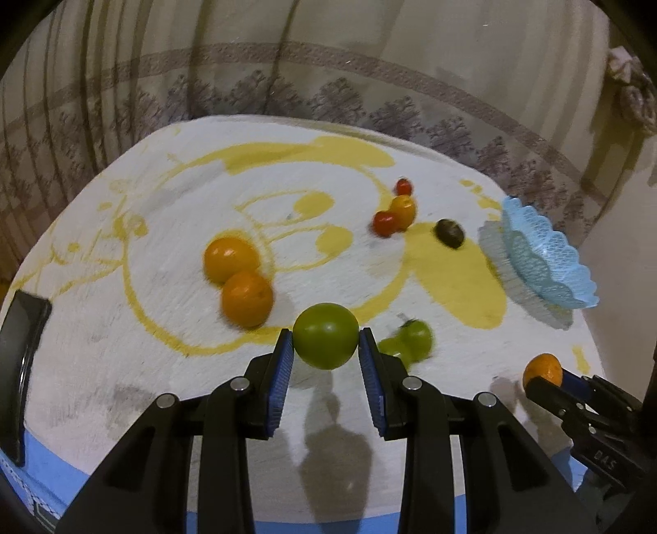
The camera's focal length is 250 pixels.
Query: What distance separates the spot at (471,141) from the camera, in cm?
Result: 53.5 centimetres
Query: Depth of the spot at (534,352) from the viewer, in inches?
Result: 7.7 inches
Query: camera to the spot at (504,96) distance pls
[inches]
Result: 16.1 inches
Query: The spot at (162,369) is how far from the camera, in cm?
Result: 13.4 centimetres
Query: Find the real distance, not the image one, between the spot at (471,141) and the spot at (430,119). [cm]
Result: 13.6 centimetres
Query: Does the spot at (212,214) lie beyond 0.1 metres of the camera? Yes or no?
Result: yes
